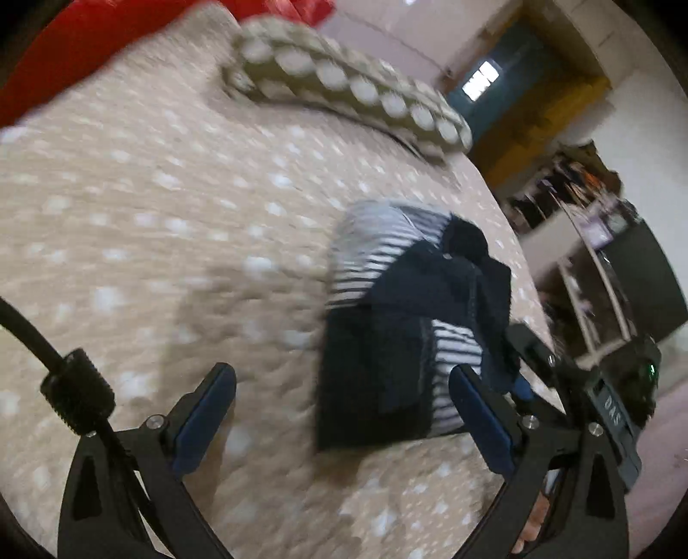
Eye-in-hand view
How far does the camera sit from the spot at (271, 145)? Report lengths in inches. Around 9 in
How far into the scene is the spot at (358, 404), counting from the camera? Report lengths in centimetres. Around 12 cm
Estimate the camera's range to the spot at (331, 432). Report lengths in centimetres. Around 11 cm
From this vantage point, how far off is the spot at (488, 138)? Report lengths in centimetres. Around 237 cm
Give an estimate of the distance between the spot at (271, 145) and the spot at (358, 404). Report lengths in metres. Around 0.24 m
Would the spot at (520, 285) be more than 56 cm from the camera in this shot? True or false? False
